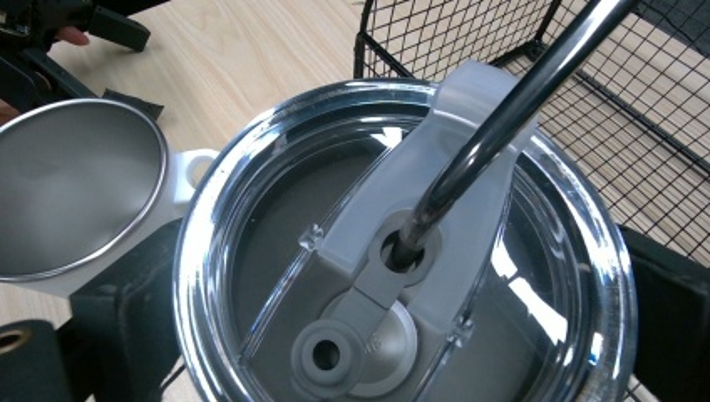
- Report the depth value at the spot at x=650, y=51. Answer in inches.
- 13.1 in
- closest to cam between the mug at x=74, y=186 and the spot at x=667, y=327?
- the spot at x=667, y=327
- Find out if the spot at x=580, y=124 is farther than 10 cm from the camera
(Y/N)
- Y
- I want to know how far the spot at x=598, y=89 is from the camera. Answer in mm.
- 310 mm
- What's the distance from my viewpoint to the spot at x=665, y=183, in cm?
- 26.6 cm
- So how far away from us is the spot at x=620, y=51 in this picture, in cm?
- 33.4 cm
